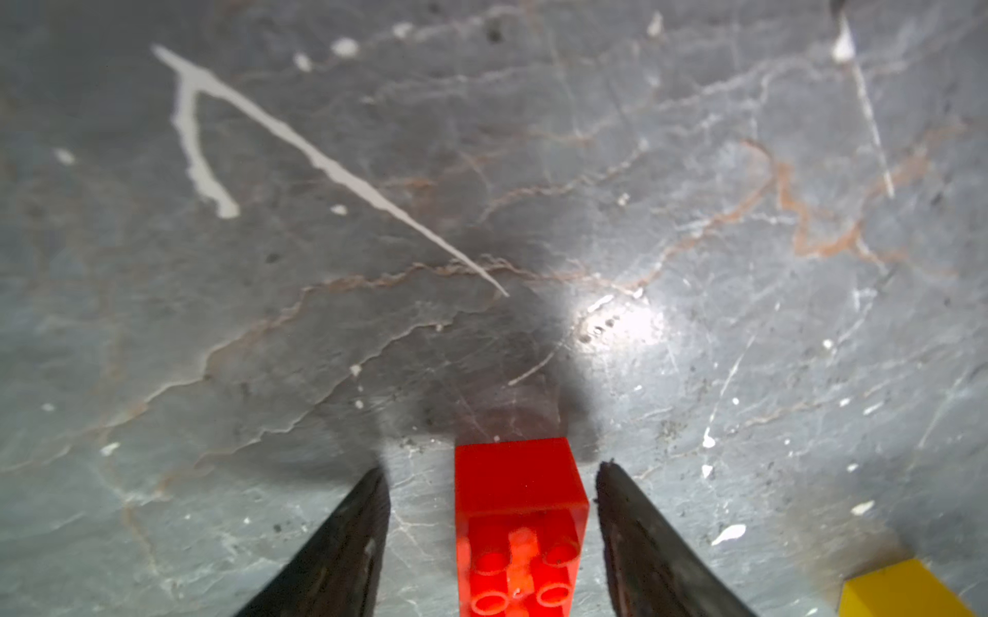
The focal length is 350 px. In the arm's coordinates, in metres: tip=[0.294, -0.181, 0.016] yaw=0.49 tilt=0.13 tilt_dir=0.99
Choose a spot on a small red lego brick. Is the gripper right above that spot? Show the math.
Small red lego brick: at (523, 506)
Spot straight below the gripper: (492, 490)
Offset right in the image ≈ 0.006 m
Offset up in the image ≈ 0.011 m (as if seen from straight overhead; perspective puts the point's pixel below the landing spot)
Image right, in the arm's axes = (cos(yaw), sin(yaw)) = (cos(0.49), sin(0.49)) = (0.882, 0.471)
Image up, in the arm's axes = (-sin(yaw), cos(yaw)) = (-0.471, 0.882)
Move = offset right × image right + offset up × image up = 0.006 × (0.882, 0.471) + 0.011 × (-0.471, 0.882) = (0.000, 0.013) m
New position = tip + move = (0.294, -0.181) + (0.000, 0.013) = (0.294, -0.168) m
Distance to move = √(0.000² + 0.013²) = 0.013 m
Lined up (within 0.02 m)? 0.013 < 0.02, so yes
